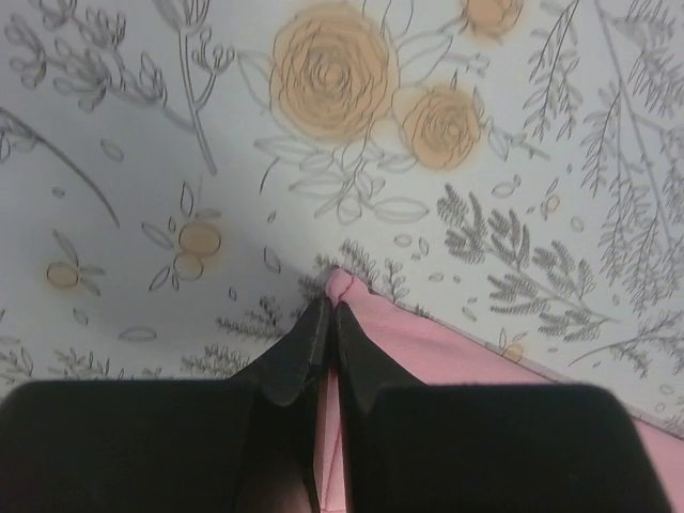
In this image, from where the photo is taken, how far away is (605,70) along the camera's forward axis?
148 millimetres

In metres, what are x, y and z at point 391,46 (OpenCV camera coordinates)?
(0.018, -0.066, 0.128)

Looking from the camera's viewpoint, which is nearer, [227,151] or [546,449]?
[546,449]

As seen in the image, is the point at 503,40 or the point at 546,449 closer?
the point at 546,449

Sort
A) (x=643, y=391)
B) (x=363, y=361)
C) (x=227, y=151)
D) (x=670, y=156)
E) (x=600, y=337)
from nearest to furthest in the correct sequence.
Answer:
(x=363, y=361) → (x=227, y=151) → (x=670, y=156) → (x=600, y=337) → (x=643, y=391)

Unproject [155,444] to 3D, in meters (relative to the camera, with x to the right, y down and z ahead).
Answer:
(-0.013, 0.013, 0.030)

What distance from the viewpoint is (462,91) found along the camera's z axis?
0.452ft

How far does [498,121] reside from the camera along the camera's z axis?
14.4 cm

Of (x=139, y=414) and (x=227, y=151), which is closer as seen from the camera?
(x=139, y=414)

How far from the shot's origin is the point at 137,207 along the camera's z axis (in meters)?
0.13

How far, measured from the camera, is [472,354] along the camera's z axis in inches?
6.86

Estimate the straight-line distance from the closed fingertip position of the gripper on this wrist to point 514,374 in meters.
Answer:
0.09

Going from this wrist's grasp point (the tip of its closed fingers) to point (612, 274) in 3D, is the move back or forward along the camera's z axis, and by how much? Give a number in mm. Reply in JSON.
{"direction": "forward", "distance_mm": 31}

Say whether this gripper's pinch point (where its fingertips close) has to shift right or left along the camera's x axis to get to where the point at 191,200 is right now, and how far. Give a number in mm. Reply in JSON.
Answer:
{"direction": "left", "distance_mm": 42}

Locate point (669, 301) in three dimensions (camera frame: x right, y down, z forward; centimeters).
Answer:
(15.8, 2.0, 19.5)

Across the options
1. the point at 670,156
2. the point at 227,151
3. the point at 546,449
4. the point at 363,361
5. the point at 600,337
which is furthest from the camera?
the point at 600,337

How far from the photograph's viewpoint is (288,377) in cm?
8.0

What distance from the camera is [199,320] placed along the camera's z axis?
0.14 metres

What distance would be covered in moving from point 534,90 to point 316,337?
11.4 cm

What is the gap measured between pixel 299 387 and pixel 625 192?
164 millimetres

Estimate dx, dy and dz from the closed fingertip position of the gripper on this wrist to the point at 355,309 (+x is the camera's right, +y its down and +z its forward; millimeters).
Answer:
(9, 0, 4)

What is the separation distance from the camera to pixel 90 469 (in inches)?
1.13

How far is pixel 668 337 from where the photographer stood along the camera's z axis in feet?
0.67

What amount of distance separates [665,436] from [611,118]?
187 millimetres

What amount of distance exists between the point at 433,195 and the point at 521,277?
5.5cm

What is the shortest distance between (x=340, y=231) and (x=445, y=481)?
0.12 meters
